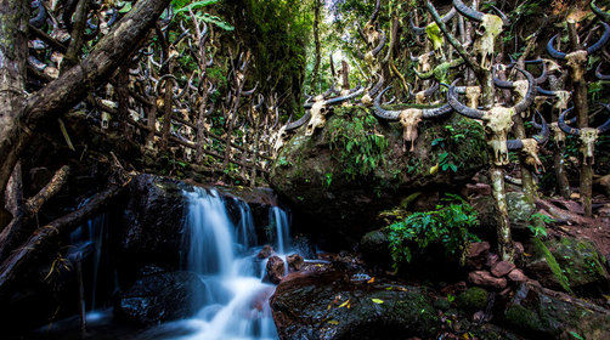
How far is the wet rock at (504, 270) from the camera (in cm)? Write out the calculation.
Edge pixels: (492, 275), (511, 262)
Real size ~ 36.1 cm
Size in pixels = sqrt((511 - 492)**2 + (275 - 262)**2) = 23 px
Focal length ~ 240 px
Distance from the camera = focal length * real size / size in pixels = 240 * 36.1 / 23 = 376.7 cm
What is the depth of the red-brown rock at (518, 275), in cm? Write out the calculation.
Edge pixels: (507, 276), (527, 276)
Real size ~ 29.8 cm
Size in pixels = 527 - 507 = 20 px
Distance from the camera = focal length * real size / size in pixels = 240 * 29.8 / 20 = 357.6 cm
